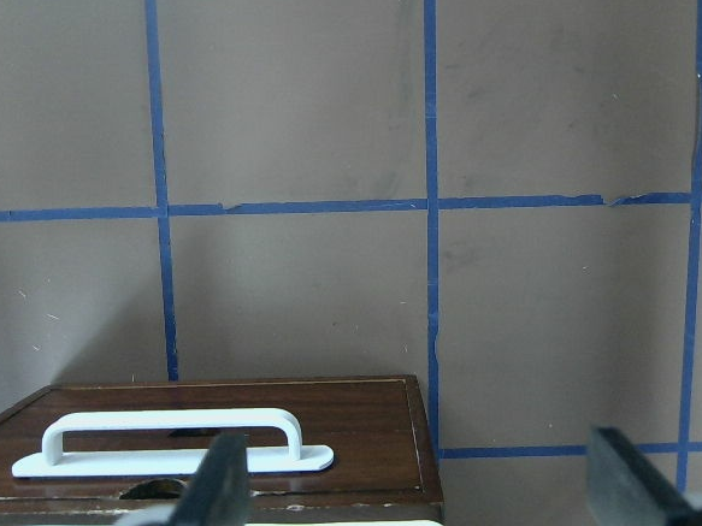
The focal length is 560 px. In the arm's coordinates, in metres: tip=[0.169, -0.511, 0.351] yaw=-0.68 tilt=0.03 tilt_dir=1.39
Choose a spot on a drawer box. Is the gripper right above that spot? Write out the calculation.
Drawer box: at (382, 477)
Going straight down, the gripper lands at: (392, 275)
Error right in the picture ≈ -0.010 m
Error up in the picture ≈ -0.103 m
Picture right, in the arm's axes = (cos(yaw), sin(yaw)) = (cos(-0.68), sin(-0.68)) = (0.778, -0.629)
Picture up, in the arm's axes = (-sin(yaw), cos(yaw)) = (0.629, 0.778)
Move = error right * picture right + error up * picture up = -0.010 * (0.778, -0.629) + (-0.103) * (0.629, 0.778) = (-0.073, -0.074) m
Target = tip + move = (0.169, -0.511) + (-0.073, -0.074) = (0.096, -0.585) m
Length of the move = sqrt((-0.073)^2 + (-0.074)^2) = 0.104 m
Lined up (within 0.02 m)? 0.104 >= 0.02, so no
